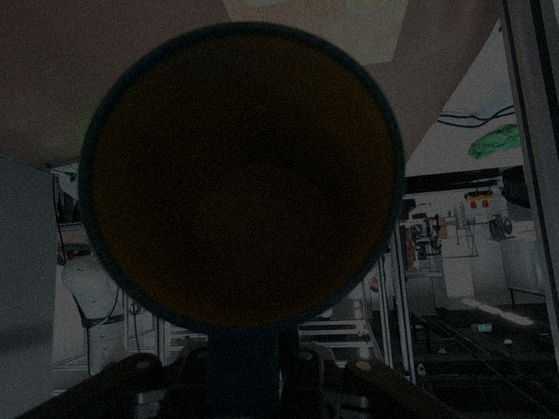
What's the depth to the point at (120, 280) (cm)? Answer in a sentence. The camera sees the point at (120, 280) at a depth of 8.7 cm.
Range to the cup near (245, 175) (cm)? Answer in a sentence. The camera depth at the cup near (245, 175) is 17.3 cm.
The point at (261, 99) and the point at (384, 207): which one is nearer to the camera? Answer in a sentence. Of the point at (261, 99) and the point at (384, 207), nearest the camera position is the point at (384, 207).
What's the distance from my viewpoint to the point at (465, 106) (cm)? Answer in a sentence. Along the camera's viewing axis, the point at (465, 106) is 82.4 cm out.
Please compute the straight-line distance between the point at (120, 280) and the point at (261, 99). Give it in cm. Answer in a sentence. The straight-line distance between the point at (120, 280) and the point at (261, 99) is 7.5 cm.
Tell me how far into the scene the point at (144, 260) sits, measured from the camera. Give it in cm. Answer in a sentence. The camera depth at the point at (144, 260) is 10.7 cm.
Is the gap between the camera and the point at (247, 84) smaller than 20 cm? Yep
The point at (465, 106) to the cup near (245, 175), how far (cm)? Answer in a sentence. The actual distance between the point at (465, 106) and the cup near (245, 175) is close to 83.8 cm.
